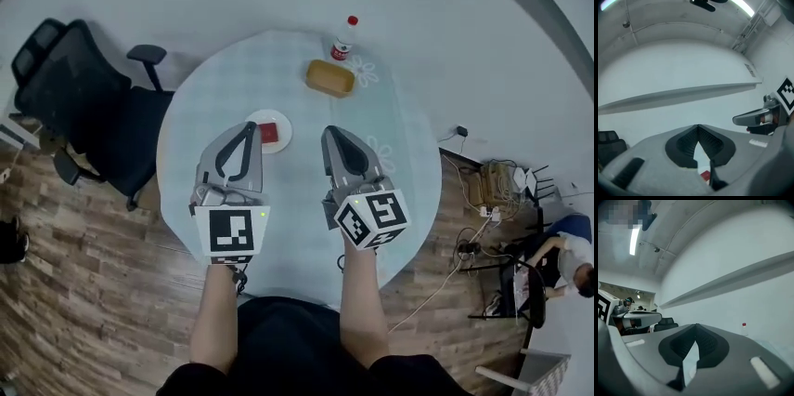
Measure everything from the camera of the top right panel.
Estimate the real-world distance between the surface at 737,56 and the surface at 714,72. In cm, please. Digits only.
165

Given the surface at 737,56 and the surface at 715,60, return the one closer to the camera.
surface at 715,60

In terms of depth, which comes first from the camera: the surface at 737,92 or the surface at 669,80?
surface at 669,80

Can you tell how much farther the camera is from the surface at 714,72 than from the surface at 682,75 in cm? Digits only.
14

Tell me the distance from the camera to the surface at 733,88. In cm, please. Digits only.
114

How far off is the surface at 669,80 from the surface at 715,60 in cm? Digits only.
101

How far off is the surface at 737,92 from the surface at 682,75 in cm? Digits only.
119

